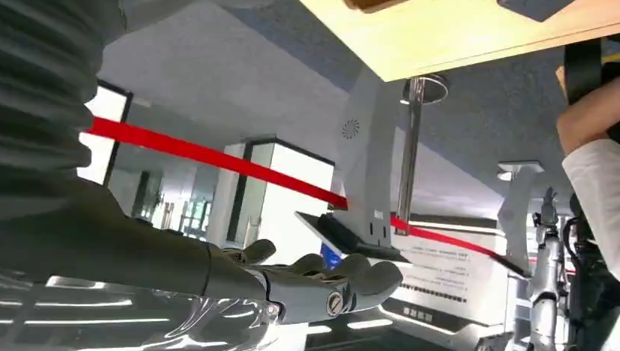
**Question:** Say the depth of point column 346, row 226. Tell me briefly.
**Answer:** From the lens, point column 346, row 226 is about 1.298 metres away.

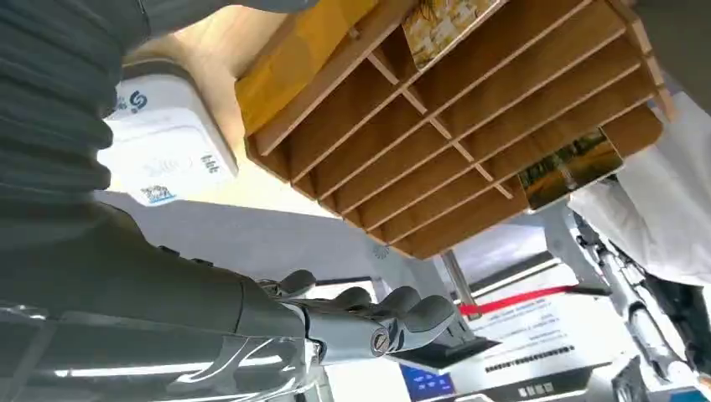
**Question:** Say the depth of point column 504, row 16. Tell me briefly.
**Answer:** From the lens, point column 504, row 16 is about 0.190 metres away.

